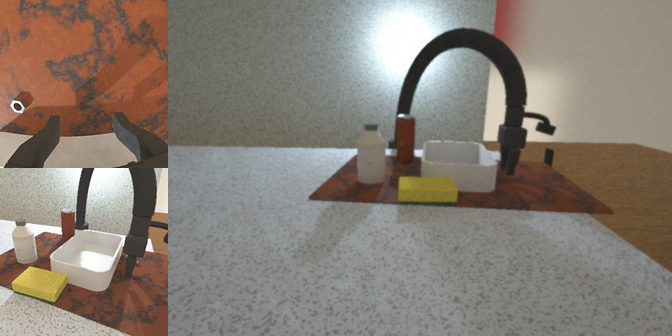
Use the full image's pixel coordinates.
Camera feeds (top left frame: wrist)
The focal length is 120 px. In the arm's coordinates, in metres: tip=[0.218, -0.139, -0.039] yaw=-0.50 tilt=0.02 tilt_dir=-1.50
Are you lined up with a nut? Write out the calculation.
Nut: pixel (17, 107)
Where the gripper would land: (85, 111)
Offset right in the image ≈ -0.080 m
Offset up in the image ≈ 0.006 m
Image right, in the arm's axes = (cos(yaw), sin(yaw)) = (cos(-0.50), sin(-0.50)) = (0.878, -0.479)
Image up, in the arm's axes = (-sin(yaw), cos(yaw)) = (0.479, 0.878)
Move = offset right * image right + offset up * image up = -0.080 * (0.878, -0.479) + 0.006 * (0.479, 0.878) = (-0.067, 0.044) m
Target = tip + move = (0.218, -0.139) + (-0.067, 0.044) = (0.151, -0.095) m
Distance to move = sqrt((-0.067)^2 + 0.044^2) = 0.080 m
Lined up (within 0.02 m)? 0.080 >= 0.02, so no
